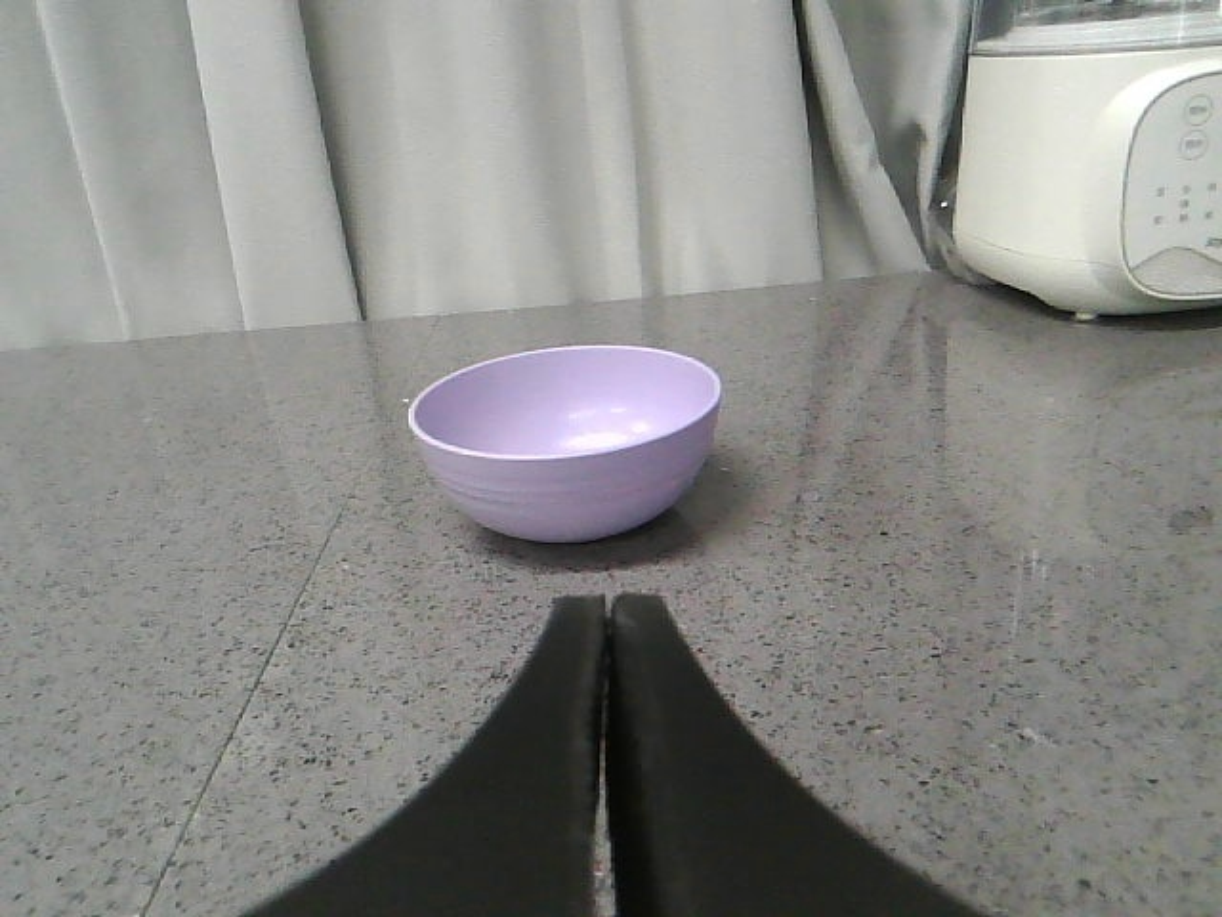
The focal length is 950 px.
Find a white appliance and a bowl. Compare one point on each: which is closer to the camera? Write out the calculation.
White appliance: at (1089, 195), depth ≈ 57.6 cm
Bowl: at (493, 438), depth ≈ 44.7 cm
Depths: 44.7 < 57.6
Answer: bowl
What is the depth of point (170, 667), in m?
0.345
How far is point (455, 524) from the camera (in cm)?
43.0
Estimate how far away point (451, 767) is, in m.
0.079
